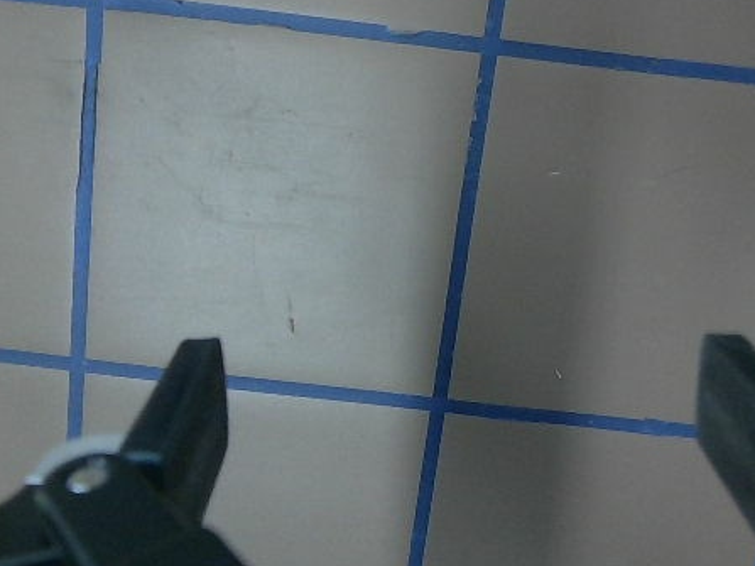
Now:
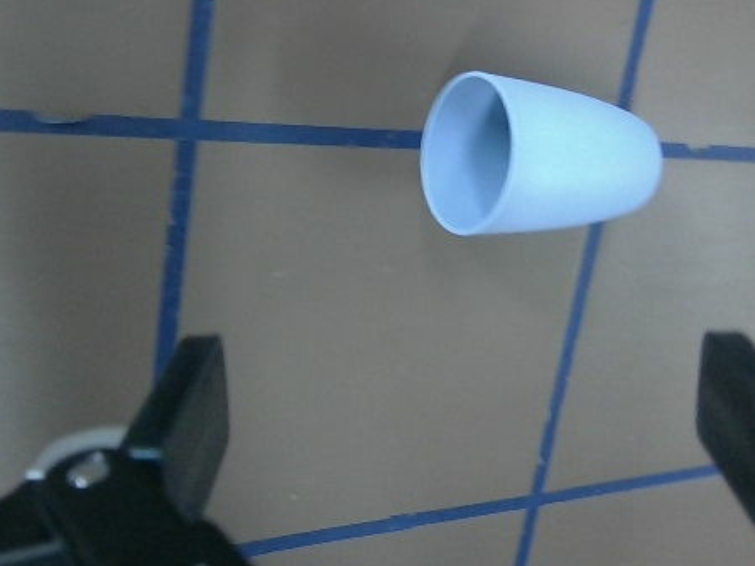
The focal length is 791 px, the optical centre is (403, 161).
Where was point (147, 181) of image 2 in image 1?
[458, 83]
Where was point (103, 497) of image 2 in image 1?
on the gripper
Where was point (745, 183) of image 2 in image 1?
out of view
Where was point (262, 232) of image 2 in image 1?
[542, 132]
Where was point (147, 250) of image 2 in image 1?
[455, 138]
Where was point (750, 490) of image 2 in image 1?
on the gripper
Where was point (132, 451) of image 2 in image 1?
on the gripper
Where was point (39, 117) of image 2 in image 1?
[389, 31]
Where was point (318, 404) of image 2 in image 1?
[582, 288]
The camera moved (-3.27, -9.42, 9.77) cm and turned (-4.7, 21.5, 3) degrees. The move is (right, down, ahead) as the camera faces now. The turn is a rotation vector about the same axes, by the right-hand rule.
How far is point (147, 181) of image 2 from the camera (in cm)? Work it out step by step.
Match in image 1: (458, 83)
Lens distortion: small
Without the rotation = (458, 83) rotated by (4.7, -21.5, -3) degrees = (146, 16)
Shift in y = 16 - 181 = -165 px
Pixels from centre = 16 - 161 = -145 px
Depth = (focal length * move down - pixels from centre * move ahead) / shift = (791 * (-9.42) - (-145) * 9.77) / (-165) = (-7451.22 - (-1416.65)) / (-165) = -6034.57 / (-165) = 36.6 cm
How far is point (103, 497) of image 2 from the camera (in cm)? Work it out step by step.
Match in image 1: it moves with the camera, so can't triangulate
Depth by eye ≈ 9.5 cm
